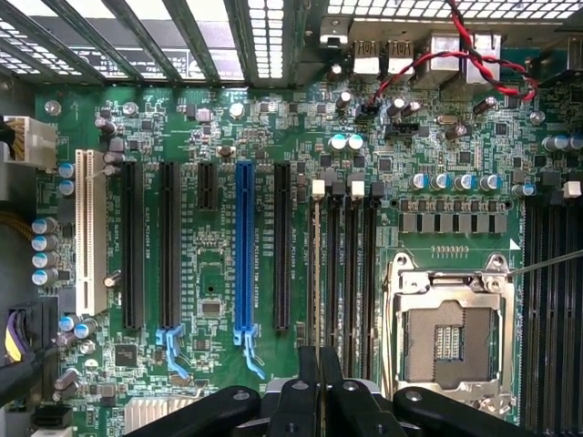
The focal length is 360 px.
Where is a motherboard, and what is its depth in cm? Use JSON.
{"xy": [238, 228], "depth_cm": 19.3}
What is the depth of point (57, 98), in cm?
19.5
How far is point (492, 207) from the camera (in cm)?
20.5
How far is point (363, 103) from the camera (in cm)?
20.1
